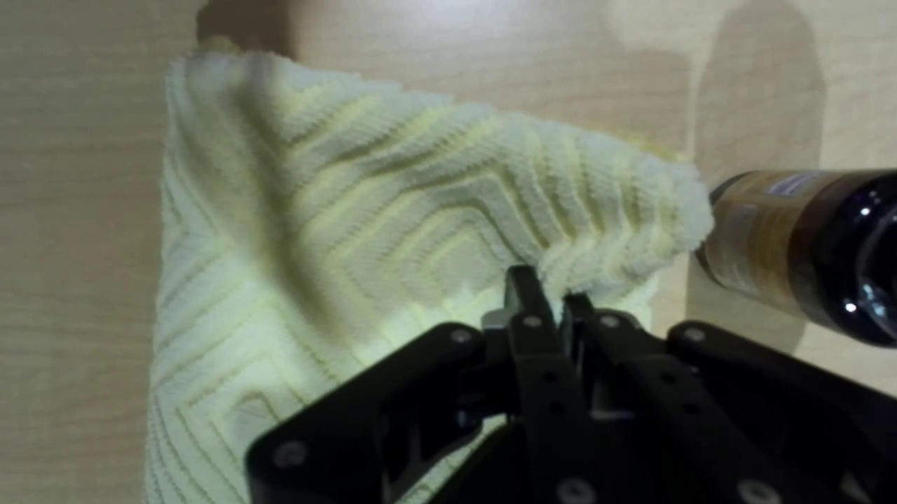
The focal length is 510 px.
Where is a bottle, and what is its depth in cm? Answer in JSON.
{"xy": [799, 249], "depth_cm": 13.5}
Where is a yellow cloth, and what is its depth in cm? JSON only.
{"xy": [362, 194], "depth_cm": 17.0}
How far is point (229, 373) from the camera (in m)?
0.17
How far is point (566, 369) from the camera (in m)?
0.10
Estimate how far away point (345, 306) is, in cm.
17.3
